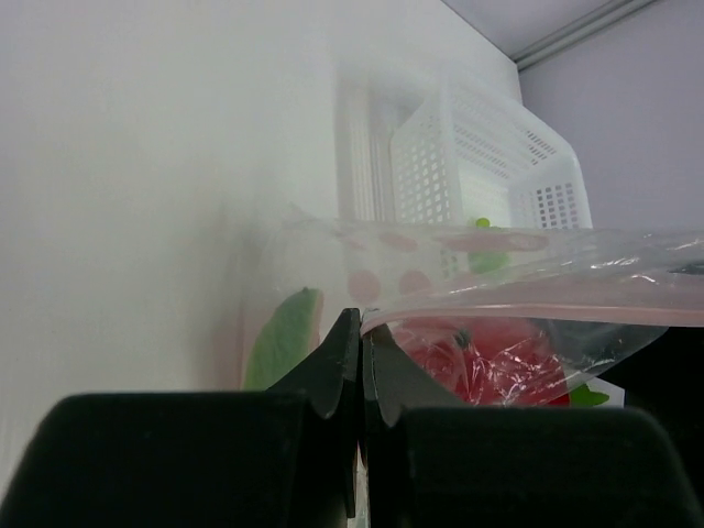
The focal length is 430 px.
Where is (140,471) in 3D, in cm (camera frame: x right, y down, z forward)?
(-1.6, 1.5, 3.1)

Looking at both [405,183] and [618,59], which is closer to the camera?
[405,183]

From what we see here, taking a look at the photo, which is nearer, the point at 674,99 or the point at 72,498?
the point at 72,498

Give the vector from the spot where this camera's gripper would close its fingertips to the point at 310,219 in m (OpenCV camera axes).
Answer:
(-0.043, -0.060, 0.237)

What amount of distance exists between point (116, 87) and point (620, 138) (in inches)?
29.29

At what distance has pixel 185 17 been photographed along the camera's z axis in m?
0.338

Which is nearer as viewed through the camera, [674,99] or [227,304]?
[227,304]

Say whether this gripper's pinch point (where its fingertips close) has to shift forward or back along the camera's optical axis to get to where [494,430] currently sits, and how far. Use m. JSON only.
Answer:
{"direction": "back", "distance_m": 0.117}

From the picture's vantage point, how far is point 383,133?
486mm

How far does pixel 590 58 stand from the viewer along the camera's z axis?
2.471 ft

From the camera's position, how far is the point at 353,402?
0.084m

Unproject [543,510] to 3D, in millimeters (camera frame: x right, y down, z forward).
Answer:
(13, 17, 29)

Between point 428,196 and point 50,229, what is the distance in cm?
30.2

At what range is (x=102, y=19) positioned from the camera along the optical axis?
0.960 feet

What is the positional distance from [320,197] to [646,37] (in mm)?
660

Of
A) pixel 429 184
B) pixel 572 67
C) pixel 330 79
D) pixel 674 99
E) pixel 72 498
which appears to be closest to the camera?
pixel 72 498

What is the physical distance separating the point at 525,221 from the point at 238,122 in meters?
0.474

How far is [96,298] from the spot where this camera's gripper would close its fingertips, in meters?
0.192

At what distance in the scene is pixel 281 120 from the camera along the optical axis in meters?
0.386

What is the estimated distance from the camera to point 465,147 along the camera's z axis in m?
0.559

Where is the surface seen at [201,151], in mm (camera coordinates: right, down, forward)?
(-118, -86, 325)

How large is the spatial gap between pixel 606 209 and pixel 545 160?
0.189 m

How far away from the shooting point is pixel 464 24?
699mm

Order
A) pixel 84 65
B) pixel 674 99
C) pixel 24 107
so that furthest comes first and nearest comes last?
pixel 674 99
pixel 84 65
pixel 24 107

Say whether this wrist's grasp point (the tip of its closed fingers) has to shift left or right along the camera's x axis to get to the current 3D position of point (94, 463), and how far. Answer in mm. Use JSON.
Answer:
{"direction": "left", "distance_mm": 20}

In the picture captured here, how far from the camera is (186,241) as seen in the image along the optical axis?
303 millimetres

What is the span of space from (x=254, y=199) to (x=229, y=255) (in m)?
0.054
